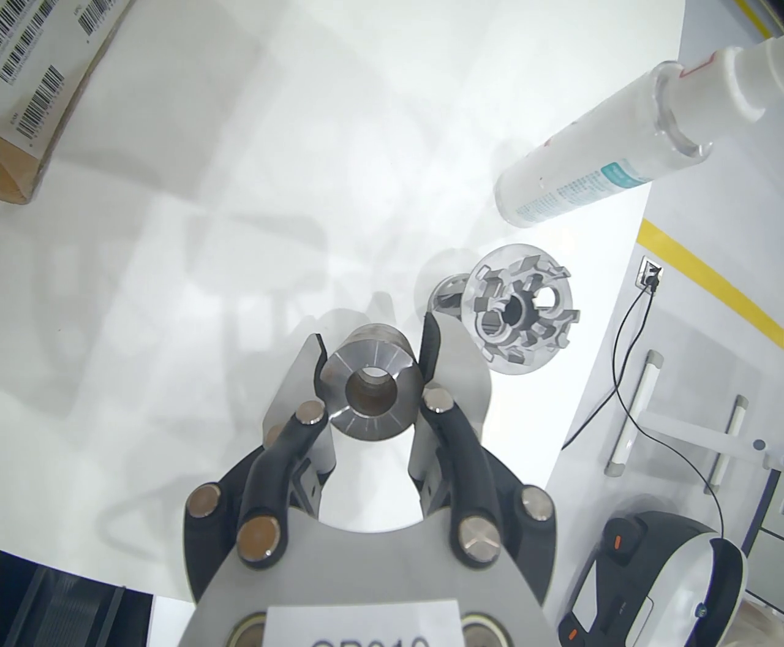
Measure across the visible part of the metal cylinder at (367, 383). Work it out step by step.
Physical size ≈ 3.4 cm
Endpoints: (324, 394), (420, 370)
Size in pixels = √((420 - 324)² + (394 - 370)²) = 99 px
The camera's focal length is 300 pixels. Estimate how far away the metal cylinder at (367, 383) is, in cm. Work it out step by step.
Distance = focal length × physical size / size in pixels = 300 × 3.4 / 99 = 10.3 cm
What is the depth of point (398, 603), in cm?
5.0
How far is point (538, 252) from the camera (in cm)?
12.5
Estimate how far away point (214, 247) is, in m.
0.148
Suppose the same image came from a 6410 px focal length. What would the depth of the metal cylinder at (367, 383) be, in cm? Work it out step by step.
Distance = focal length × physical size / size in pixels = 6410 × 3.4 / 99 = 220.1 cm
